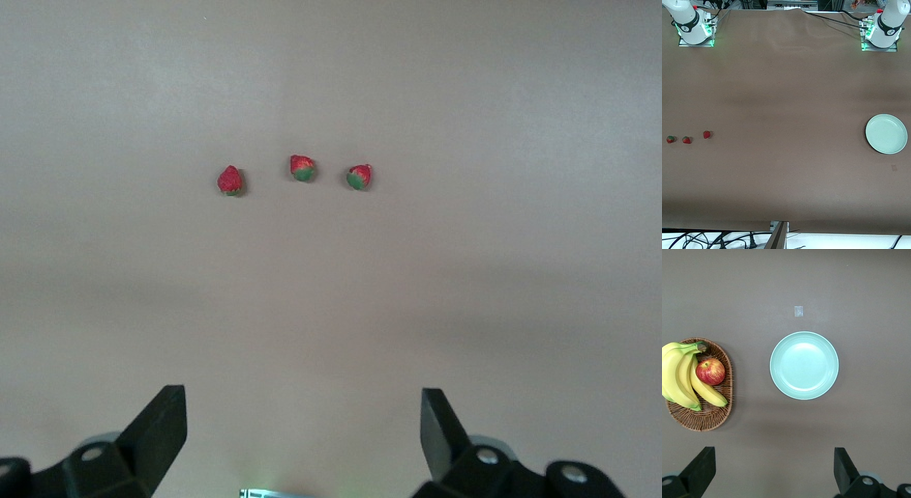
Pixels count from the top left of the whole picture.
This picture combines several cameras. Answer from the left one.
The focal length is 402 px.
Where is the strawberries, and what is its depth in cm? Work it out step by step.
Position in the image: (229, 182)
Opposite edges: (221, 190), (239, 172)
Apparent span = √((239 − 221)² + (190 − 172)²) = 25 px
Physical span ≈ 3.4 cm
Distance = focal length × physical span / apparent span = 402 × 3.4 / 25 = 54.7 cm
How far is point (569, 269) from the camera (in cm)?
56.3
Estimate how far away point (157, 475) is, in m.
0.124
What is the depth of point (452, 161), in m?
0.536
